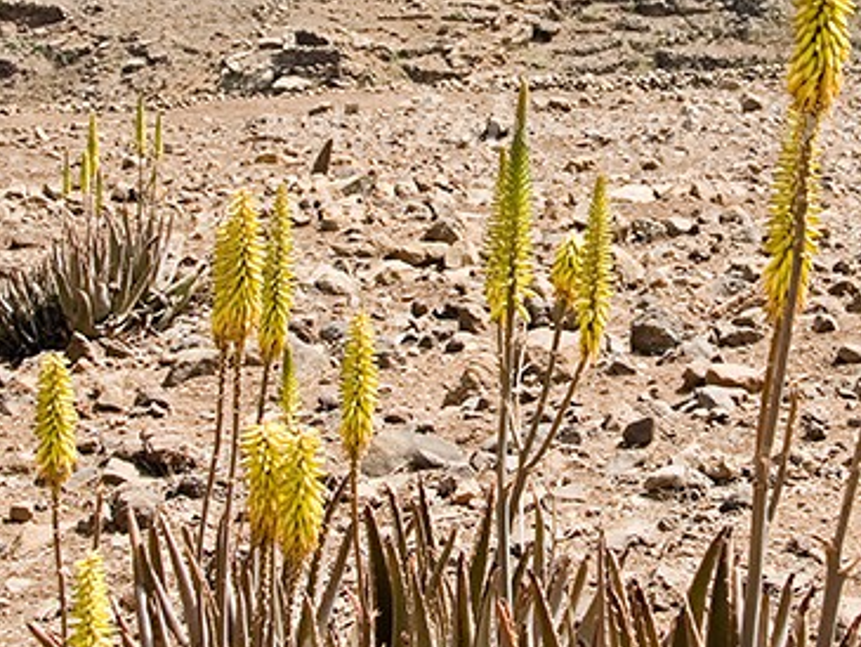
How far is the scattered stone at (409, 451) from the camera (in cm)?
569.5
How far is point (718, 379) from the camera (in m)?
6.645
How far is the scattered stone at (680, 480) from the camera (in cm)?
543.4
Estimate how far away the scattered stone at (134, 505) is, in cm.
525.8
